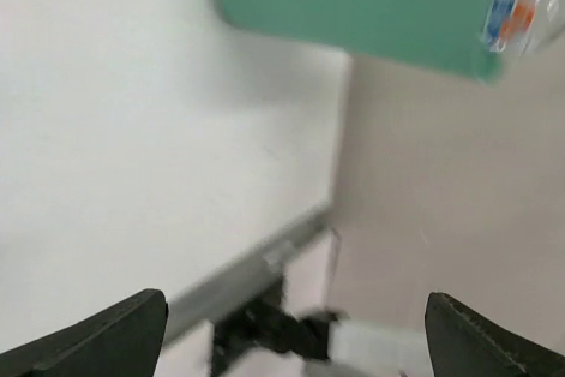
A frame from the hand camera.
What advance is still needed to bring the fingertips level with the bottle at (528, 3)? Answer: 30.6 centimeters.
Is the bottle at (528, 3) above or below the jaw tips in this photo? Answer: Above.
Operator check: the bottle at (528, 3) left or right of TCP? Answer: Right.
